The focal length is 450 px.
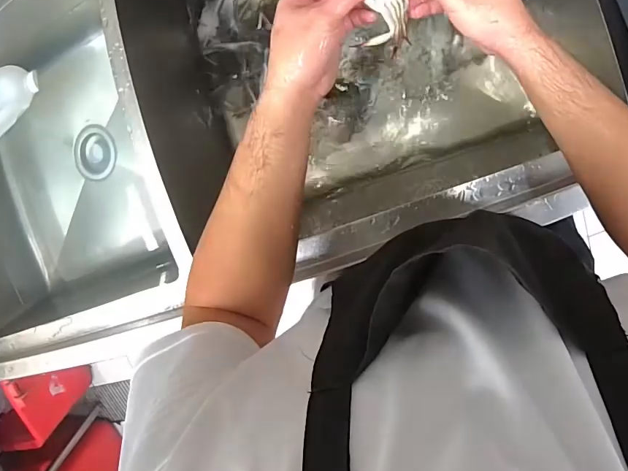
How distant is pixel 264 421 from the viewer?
0.742 ft

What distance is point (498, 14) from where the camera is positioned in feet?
0.997

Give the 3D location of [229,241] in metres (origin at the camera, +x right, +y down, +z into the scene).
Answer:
(-0.075, 0.006, 0.392)

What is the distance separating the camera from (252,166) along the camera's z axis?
15.31 inches

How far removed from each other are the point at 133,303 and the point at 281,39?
1.455 ft

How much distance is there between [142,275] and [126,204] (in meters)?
0.148

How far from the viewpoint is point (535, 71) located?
12.23 inches

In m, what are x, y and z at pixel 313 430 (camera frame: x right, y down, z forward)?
(-0.004, 0.098, 0.212)

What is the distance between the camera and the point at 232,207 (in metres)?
0.393

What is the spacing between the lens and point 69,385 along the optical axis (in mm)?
1571

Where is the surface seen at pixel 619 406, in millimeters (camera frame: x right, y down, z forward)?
(135, 86, 163)

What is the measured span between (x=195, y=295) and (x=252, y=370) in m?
0.151

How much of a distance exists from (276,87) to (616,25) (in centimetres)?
42.5

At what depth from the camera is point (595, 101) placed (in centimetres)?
29.2

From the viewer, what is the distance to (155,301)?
610 millimetres

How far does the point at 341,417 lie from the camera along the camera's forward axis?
0.214 m

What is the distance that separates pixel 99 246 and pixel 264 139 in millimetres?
704
